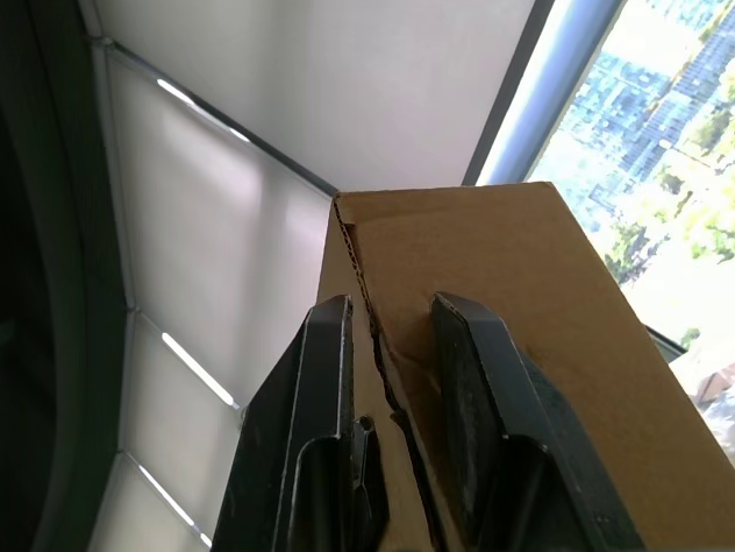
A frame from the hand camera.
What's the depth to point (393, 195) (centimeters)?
12.2 centimetres

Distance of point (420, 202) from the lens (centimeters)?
12.5 centimetres

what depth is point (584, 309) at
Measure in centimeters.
11.6 centimetres

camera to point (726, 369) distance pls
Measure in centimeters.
45.8 centimetres

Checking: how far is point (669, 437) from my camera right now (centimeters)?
9.7 centimetres

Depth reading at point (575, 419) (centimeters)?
6.6 centimetres

